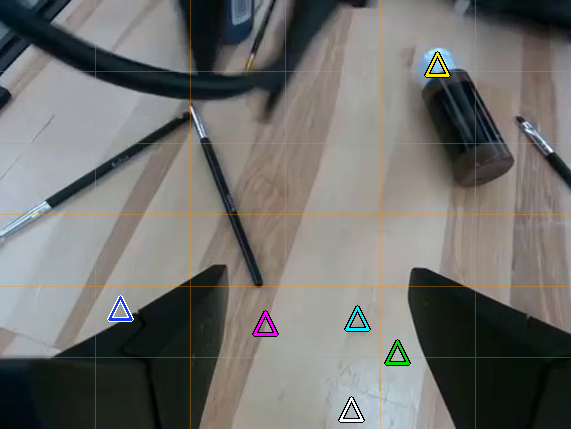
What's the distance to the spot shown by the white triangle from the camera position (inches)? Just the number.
7.6
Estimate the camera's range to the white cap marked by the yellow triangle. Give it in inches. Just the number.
10.6
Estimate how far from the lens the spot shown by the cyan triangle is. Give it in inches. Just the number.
8.4
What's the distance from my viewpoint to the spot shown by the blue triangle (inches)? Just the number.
8.1
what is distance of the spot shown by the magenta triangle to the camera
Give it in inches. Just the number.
8.2
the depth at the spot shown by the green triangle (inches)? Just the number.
8.1
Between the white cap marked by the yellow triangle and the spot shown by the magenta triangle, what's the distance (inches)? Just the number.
8.2
